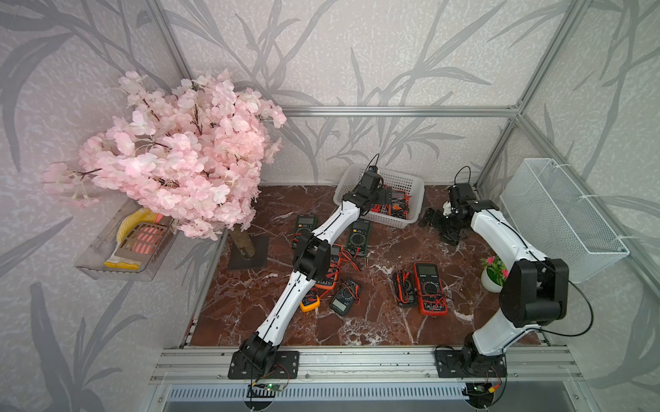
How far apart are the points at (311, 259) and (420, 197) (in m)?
0.560
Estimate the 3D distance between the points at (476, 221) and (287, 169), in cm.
86.7
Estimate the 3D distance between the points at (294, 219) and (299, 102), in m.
0.474
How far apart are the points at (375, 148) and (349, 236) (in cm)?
41.1
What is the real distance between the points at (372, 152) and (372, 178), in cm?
33.1
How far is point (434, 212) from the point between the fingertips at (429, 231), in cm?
10.6
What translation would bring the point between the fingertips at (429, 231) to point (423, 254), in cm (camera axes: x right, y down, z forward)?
0.7, 9.9, 8.8
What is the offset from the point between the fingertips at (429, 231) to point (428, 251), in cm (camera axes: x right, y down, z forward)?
2.9, 8.8, 9.9
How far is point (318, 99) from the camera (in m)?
0.947
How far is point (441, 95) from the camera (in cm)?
94.4
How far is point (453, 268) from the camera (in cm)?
95.9
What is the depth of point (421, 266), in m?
0.929
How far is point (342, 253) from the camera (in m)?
0.933
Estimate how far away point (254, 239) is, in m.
1.045
